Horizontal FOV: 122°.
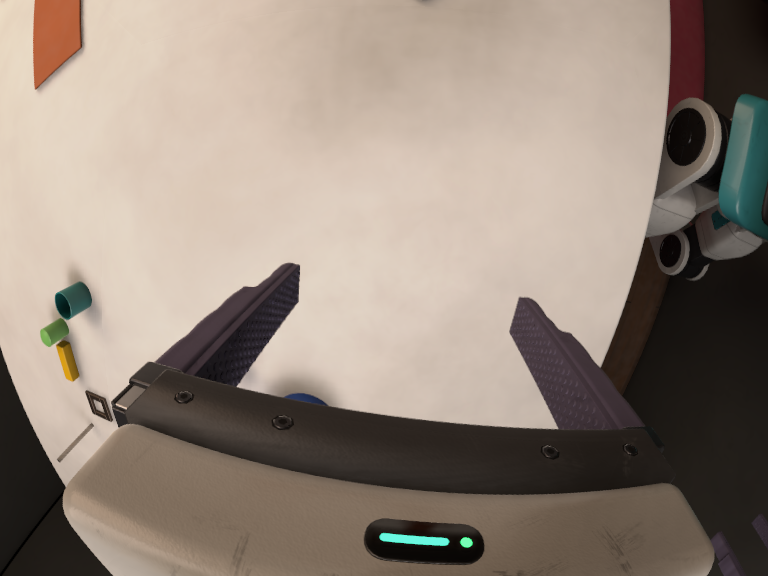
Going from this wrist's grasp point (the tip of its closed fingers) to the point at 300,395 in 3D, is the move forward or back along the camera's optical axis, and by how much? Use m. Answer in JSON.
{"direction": "forward", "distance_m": 0.264}

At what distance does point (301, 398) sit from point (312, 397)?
1.6 centimetres

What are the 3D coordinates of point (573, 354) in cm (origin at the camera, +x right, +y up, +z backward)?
(8.1, -2.8, -13.7)

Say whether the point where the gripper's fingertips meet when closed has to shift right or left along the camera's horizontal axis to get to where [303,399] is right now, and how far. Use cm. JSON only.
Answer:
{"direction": "left", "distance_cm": 12.3}

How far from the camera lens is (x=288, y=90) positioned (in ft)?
1.13

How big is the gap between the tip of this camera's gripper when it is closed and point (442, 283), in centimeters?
20.8

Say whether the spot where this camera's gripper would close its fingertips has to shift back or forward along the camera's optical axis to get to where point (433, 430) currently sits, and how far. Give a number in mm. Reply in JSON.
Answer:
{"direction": "back", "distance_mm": 134}

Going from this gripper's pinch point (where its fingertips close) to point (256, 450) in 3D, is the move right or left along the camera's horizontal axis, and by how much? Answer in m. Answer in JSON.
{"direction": "left", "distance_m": 0.038}

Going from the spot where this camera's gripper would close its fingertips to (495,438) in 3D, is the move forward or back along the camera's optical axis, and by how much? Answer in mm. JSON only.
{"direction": "back", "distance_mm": 135}

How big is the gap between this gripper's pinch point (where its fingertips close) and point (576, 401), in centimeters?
11.3

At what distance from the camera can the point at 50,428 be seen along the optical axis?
0.62 metres

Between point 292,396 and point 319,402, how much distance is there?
39 mm

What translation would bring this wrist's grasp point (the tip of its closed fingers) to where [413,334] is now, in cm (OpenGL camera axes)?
(2.2, -5.0, -22.6)

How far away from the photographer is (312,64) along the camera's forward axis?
0.33 meters

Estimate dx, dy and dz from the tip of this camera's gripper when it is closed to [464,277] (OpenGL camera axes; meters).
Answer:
(0.078, 0.019, -0.196)

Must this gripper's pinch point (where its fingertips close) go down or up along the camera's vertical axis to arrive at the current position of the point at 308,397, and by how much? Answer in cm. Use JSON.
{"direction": "down", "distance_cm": 14.3}

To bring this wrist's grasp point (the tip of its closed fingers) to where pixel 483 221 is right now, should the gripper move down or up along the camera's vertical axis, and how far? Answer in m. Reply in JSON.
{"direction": "up", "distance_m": 0.080}

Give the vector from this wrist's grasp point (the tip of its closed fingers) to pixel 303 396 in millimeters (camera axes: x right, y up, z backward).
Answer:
(-124, -142, -262)

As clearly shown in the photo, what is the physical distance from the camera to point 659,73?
294mm
